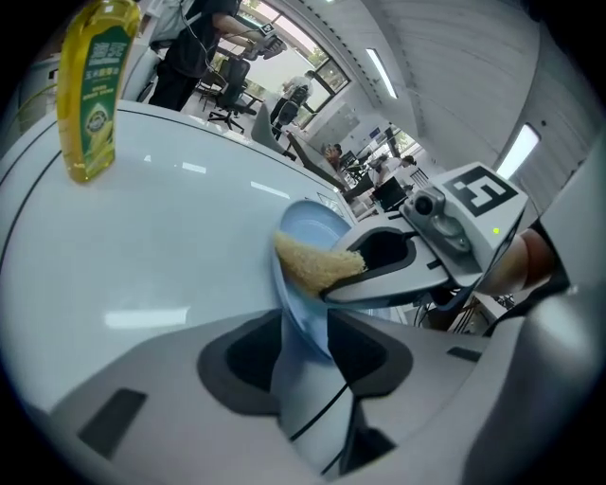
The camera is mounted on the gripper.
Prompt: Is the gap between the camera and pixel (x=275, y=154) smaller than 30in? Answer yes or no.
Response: Yes.

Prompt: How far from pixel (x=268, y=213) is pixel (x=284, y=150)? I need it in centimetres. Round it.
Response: About 94cm.

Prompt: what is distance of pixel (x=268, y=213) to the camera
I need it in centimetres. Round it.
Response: About 20cm.

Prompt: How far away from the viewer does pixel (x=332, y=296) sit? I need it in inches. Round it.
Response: About 4in.

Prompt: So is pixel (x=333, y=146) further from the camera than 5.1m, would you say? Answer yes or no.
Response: No.

